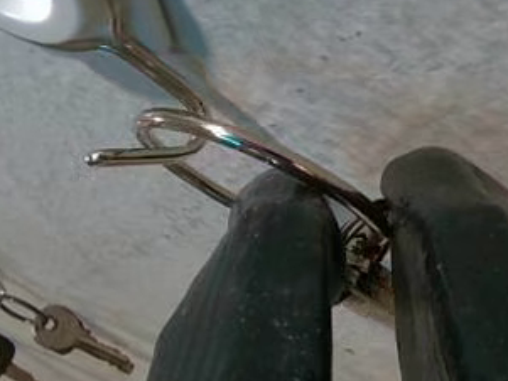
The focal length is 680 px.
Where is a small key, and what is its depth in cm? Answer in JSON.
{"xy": [61, 329], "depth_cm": 31.3}
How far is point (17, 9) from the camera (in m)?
0.10
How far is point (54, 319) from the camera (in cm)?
31.6
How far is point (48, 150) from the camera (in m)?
0.17
